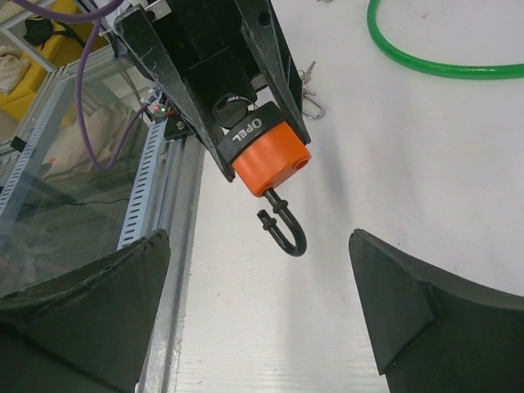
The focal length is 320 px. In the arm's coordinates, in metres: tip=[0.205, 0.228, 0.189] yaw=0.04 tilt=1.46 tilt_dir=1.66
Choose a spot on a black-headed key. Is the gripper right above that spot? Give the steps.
Black-headed key: pixel (234, 106)
Going straight down, the gripper lands at: (334, 315)
Error right in the picture ~ -0.019 m
Error up in the picture ~ 0.097 m
Picture right, in the arm's axes = (cos(yaw), sin(yaw)) = (cos(0.04), sin(0.04)) = (0.999, 0.040)
Picture up, in the arm's axes = (-sin(yaw), cos(yaw)) = (-0.040, 0.999)
Move = error right * picture right + error up * picture up = -0.019 * (0.999, 0.040) + 0.097 * (-0.040, 0.999) = (-0.023, 0.096) m
Goal = tip + move = (0.205, 0.228) + (-0.023, 0.096) = (0.182, 0.324) m
Distance to move = sqrt((-0.023)**2 + 0.096**2) = 0.099 m
Lined up (within 0.02 m)? 0.099 >= 0.02, so no
